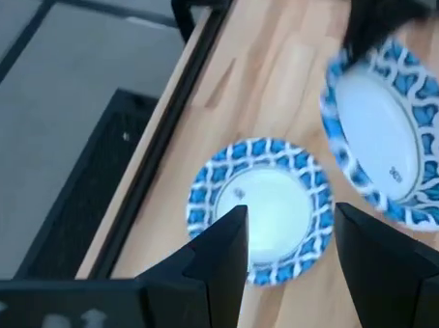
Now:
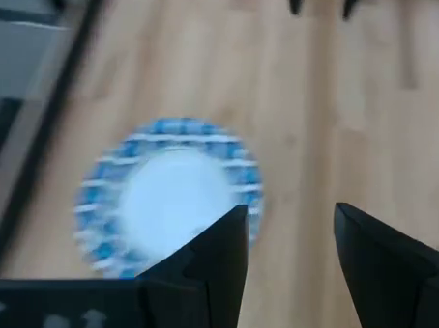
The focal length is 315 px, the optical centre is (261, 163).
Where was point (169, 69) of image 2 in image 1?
[270, 88]
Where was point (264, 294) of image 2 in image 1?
[331, 303]
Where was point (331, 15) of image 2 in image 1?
[427, 51]
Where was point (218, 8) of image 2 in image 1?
[319, 35]
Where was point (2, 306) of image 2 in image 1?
on the gripper
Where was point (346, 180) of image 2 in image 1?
hidden
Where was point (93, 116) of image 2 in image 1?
[203, 122]
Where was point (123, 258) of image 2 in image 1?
hidden
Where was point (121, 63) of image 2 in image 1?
[230, 78]
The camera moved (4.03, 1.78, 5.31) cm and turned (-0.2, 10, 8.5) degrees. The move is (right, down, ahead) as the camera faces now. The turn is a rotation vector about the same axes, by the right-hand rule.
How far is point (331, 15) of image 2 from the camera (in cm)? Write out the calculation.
Match in image 1: (427, 51)
Lens distortion: small
Without the rotation = (427, 51) rotated by (0.2, -10, -8.5) degrees = (346, 39)
Disparity in y = 39 - 15 = 24 px
Pixels from centre = 39 - 163 = -124 px
Depth = (focal length * move down - pixels from centre * move ahead) / disparity = (315 * 1.78 - (-124) * 5.31) / 24 = (560.7 - (-658.44)) / 24 = 1219.14 / 24 = 50.8 cm
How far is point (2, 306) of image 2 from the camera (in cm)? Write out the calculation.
Match in image 1: it moves with the camera, so can't triangulate
Estimated depth ~ 3.6 cm
